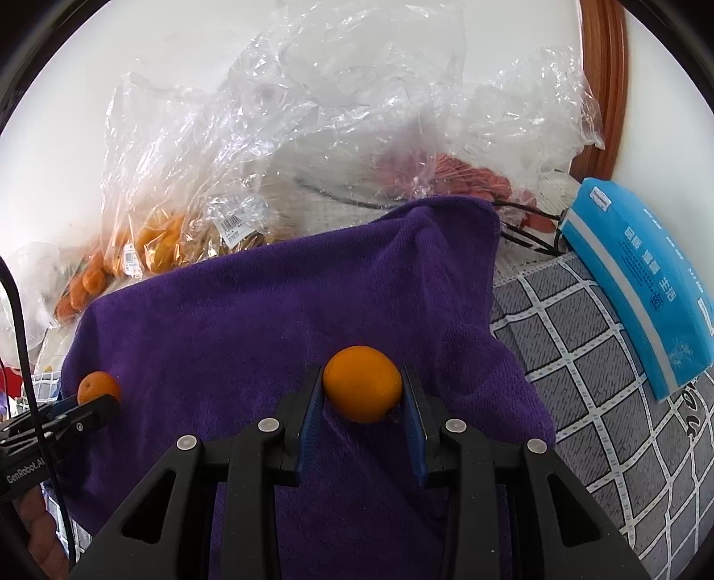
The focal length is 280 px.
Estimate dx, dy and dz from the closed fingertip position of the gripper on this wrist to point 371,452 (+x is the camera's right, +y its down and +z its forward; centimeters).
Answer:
(0.3, 3.1, -1.7)

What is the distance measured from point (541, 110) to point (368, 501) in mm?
341

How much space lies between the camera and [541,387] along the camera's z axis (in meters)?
0.124

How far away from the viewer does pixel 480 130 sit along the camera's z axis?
21.4 cm

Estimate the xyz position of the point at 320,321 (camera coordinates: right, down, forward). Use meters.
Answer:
(-0.025, 0.010, 0.165)

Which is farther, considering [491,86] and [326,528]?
[491,86]

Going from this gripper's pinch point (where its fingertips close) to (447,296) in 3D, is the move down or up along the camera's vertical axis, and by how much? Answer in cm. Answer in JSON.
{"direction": "up", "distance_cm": 4.1}

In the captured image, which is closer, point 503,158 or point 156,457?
point 156,457

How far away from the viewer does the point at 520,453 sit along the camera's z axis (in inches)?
2.55

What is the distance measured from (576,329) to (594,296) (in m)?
0.031

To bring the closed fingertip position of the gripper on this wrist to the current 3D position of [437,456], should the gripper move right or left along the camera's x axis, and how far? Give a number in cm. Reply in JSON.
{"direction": "right", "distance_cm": 2.1}

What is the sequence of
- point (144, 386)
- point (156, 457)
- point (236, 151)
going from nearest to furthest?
1. point (156, 457)
2. point (144, 386)
3. point (236, 151)

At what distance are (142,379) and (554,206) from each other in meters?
0.403

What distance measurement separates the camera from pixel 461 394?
105 mm

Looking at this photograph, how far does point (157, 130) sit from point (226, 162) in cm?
11.2

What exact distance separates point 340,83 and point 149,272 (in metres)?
0.251

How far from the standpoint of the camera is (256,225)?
0.207 meters

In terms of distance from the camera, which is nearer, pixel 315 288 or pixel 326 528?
pixel 326 528

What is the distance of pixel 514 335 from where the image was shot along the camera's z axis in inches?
5.73

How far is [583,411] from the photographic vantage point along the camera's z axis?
10.6cm

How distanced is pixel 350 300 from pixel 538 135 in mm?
258

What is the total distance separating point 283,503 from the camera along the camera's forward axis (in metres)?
0.103

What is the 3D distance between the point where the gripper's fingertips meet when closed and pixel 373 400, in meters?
0.030

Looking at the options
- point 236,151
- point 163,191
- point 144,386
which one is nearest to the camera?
point 144,386

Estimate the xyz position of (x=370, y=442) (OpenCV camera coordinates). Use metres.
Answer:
(0.004, 0.064, 0.116)

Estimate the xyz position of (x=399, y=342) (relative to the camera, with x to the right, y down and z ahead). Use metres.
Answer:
(0.020, 0.020, 0.143)

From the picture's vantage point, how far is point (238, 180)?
184 millimetres
